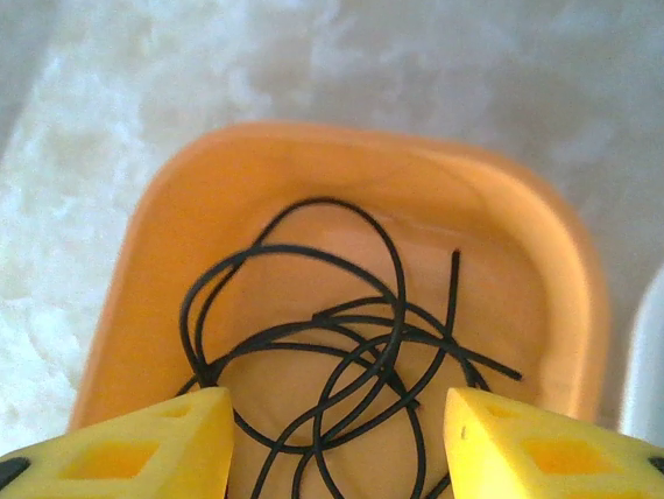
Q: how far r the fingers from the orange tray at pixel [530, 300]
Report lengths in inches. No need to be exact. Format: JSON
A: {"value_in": 4}
